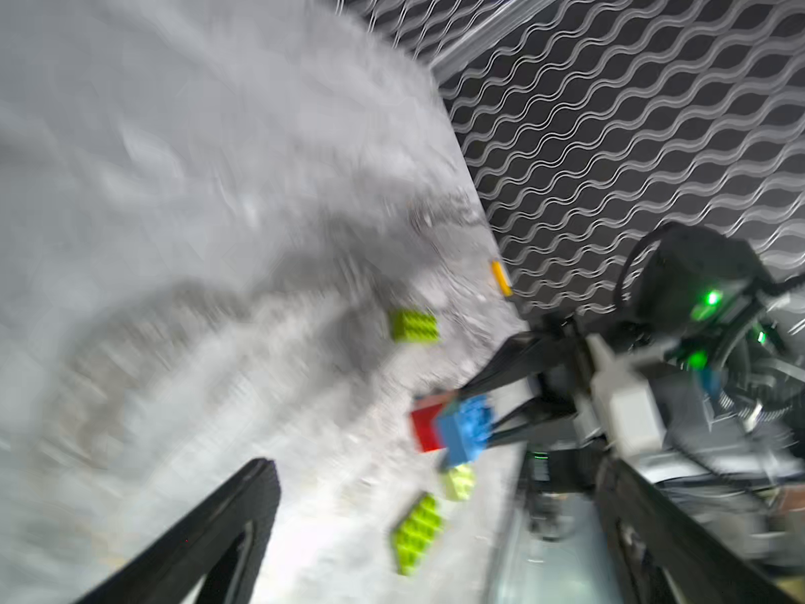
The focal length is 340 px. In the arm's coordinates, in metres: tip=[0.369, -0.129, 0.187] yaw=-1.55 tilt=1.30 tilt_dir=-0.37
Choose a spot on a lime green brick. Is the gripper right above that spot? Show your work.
Lime green brick: pixel (421, 526)
Where the gripper would land: (169, 512)
Gap right in the image ~ 0.209 m
Gap up in the image ~ 0.002 m
Image right, in the arm's axes = (cos(yaw), sin(yaw)) = (cos(-1.55), sin(-1.55)) = (0.021, -1.000)
Image up, in the arm's axes = (-sin(yaw), cos(yaw)) = (1.000, 0.021)
Move = gap right * image right + gap up * image up = 0.209 * (0.021, -1.000) + 0.002 * (1.000, 0.021) = (0.006, -0.209) m
New position = tip + move = (0.369, -0.129) + (0.006, -0.209) = (0.375, -0.338) m
Distance to move = sqrt(0.006**2 + (-0.209)**2) = 0.209 m
Lined up (within 0.02 m)? 0.209 >= 0.02, so no
